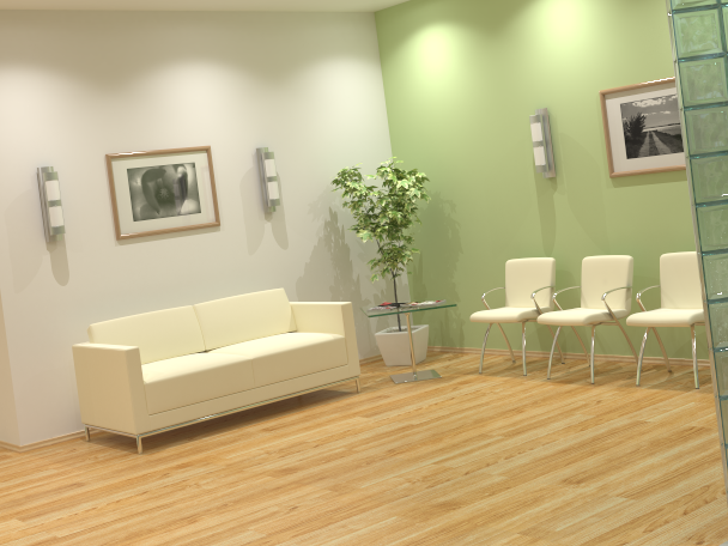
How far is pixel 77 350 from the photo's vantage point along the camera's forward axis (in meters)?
7.95

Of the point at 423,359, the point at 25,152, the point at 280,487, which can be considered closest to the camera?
the point at 280,487

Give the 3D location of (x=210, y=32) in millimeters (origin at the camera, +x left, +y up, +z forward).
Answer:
(1337, 2088, 9082)

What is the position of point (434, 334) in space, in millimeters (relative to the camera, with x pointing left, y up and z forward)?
(-671, -590, 10353)

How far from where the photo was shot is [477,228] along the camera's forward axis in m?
9.71

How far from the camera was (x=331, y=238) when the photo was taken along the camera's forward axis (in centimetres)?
990

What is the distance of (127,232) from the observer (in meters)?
8.53

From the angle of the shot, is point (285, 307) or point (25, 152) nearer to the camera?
point (25, 152)

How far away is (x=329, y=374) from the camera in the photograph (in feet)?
28.0

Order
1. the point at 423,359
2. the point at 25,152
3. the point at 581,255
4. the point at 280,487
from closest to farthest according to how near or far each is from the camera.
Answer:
the point at 280,487
the point at 25,152
the point at 581,255
the point at 423,359

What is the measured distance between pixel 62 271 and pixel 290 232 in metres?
2.23

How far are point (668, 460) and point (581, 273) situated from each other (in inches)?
127

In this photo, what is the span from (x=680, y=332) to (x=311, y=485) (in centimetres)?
354

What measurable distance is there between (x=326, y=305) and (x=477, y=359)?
165cm

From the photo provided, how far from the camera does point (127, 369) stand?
7366 mm

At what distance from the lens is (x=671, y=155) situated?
809 cm

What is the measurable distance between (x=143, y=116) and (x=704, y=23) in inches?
211

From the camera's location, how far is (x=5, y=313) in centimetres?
787

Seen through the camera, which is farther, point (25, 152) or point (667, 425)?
point (25, 152)

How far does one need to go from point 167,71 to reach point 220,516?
4381mm

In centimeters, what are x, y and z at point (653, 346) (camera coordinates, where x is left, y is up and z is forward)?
(-225, -57, 849)

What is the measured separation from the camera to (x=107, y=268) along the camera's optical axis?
842 cm

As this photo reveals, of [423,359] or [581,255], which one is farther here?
[423,359]
